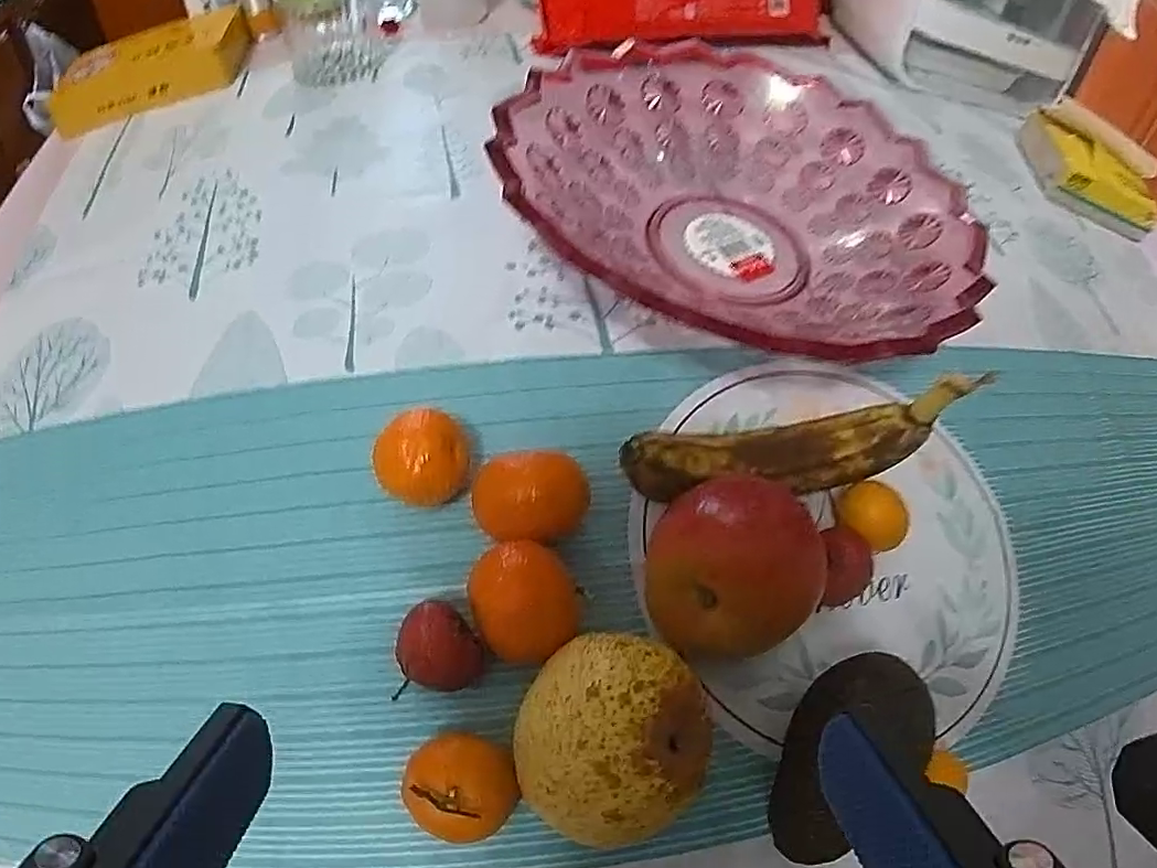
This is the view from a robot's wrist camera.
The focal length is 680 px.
Q1. Turning the image 90 degrees clockwise, in which half would the dark avocado land, bottom or top?
A1. bottom

Q2. If this photo were printed on thin paper and viewed through the back against a light, would the yellow pear appear to the left or right of the dark avocado?
A2. right

